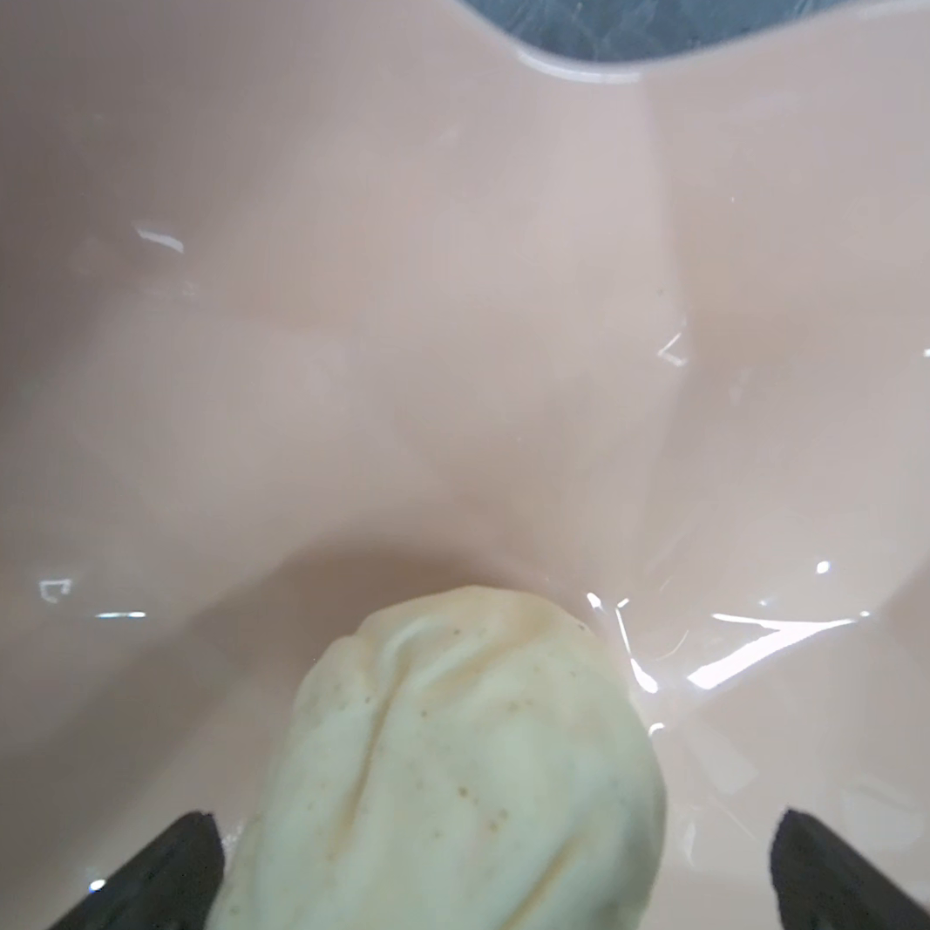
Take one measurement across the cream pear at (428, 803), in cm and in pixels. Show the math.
Actual size ≈ 5.5 cm
Endpoints: (260, 803), (666, 803)
Size in pixels = 666 - 260 = 406 px
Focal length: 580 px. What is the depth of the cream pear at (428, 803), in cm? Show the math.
Distance = focal length × actual size / size in pixels = 580 × 5.5 / 406 = 7.9 cm
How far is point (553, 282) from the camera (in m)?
0.092
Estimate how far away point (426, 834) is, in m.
0.070
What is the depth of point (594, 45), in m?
0.126
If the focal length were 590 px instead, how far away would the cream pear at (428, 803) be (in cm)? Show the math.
Distance = focal length × actual size / size in pixels = 590 × 5.5 / 406 = 8.0 cm
